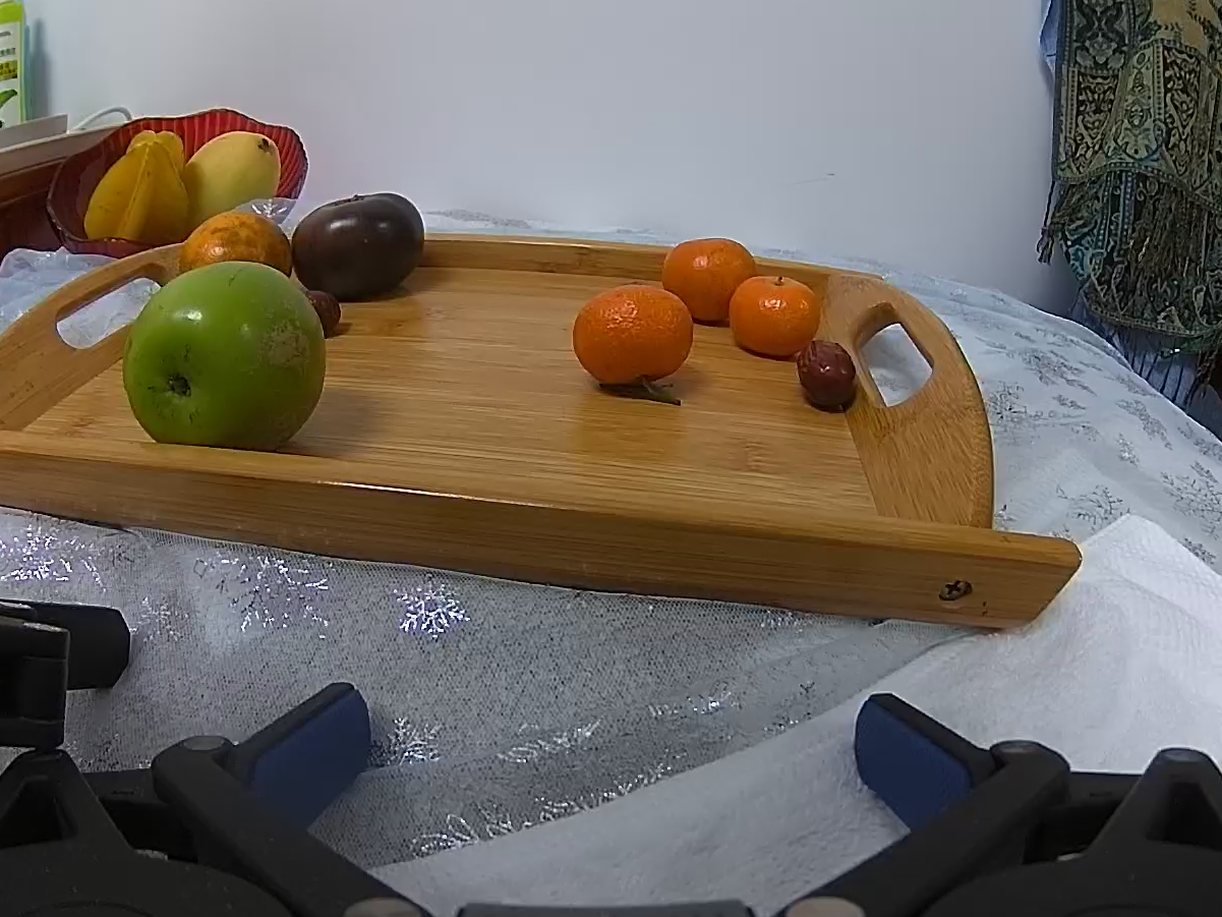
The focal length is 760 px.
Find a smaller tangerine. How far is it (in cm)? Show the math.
Position in the image: (770, 311)
Edge pixels: (730, 309), (818, 323)
Size in the image = √((818 − 730)² + (323 − 309)²) = 89 px
Real size ≈ 3.6 cm
Depth = focal length × real size ÷ size in the image = 760 × 3.6 ÷ 89 = 30.7 cm
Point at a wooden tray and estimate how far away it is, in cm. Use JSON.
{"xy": [460, 440], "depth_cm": 22.7}
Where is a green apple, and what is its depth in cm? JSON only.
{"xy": [222, 353], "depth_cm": 17.6}
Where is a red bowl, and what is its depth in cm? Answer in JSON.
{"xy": [75, 178], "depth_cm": 46.2}
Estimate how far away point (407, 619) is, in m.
0.169
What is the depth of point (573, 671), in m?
0.161
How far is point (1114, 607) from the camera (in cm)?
17.6
